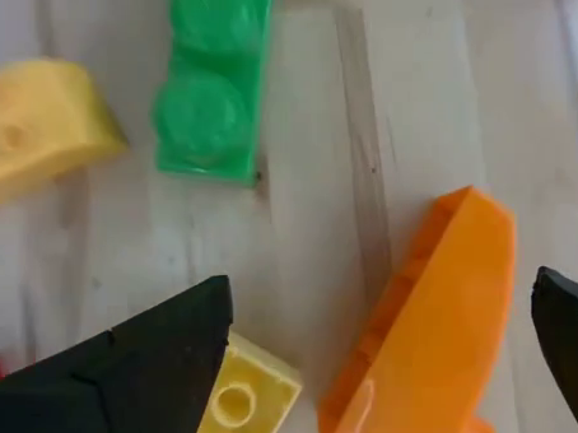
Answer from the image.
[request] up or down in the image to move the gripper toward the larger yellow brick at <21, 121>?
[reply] up
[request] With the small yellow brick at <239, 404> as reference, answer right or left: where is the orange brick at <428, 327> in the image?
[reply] right
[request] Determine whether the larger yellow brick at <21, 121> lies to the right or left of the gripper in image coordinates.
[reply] left
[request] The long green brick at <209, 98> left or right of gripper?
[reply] left
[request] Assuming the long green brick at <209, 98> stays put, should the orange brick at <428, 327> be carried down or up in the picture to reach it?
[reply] up
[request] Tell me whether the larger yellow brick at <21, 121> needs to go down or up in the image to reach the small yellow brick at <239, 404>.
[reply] down
